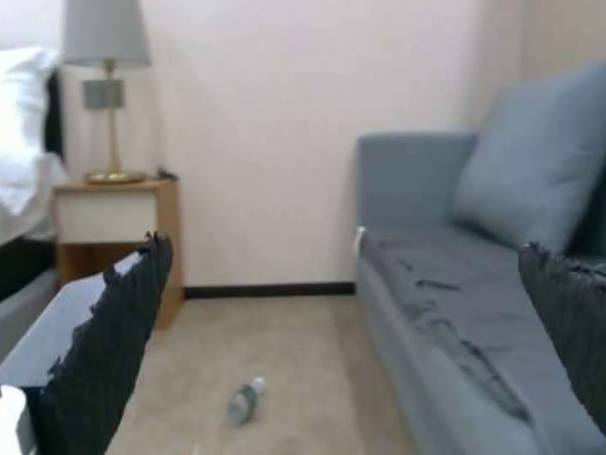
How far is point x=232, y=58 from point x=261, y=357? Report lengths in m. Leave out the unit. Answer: 1.02
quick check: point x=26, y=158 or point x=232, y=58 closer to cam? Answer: point x=26, y=158
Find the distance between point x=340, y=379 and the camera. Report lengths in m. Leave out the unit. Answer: 1.32
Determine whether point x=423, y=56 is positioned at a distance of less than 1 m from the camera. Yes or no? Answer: no
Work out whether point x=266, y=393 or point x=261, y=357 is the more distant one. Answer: point x=261, y=357
